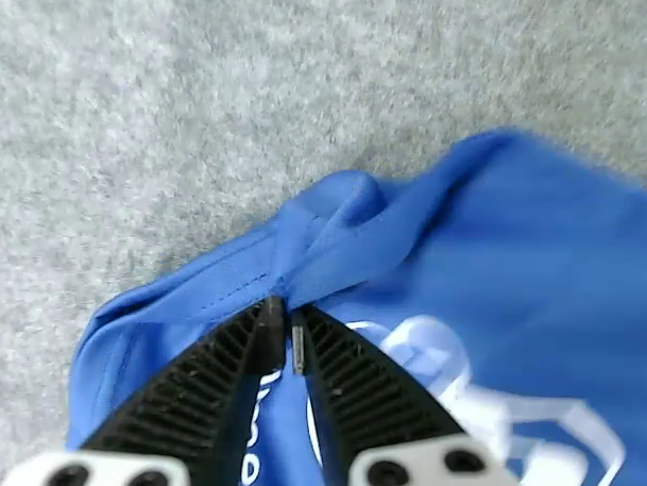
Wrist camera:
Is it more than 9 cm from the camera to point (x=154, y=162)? yes
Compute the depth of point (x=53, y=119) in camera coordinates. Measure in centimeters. About 17.2 cm from the camera.
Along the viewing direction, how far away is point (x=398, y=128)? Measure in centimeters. Approximately 17.9 cm.
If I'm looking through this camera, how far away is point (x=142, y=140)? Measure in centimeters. The camera is 17.5 cm from point (x=142, y=140).
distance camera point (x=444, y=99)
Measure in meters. Somewhere near 0.178 m.
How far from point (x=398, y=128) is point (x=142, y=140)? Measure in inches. My estimate is 3.7 in.
